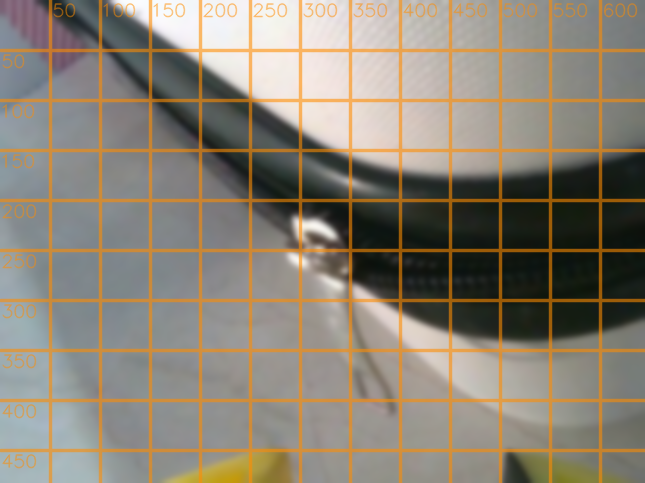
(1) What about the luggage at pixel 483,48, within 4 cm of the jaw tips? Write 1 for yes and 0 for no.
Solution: 0
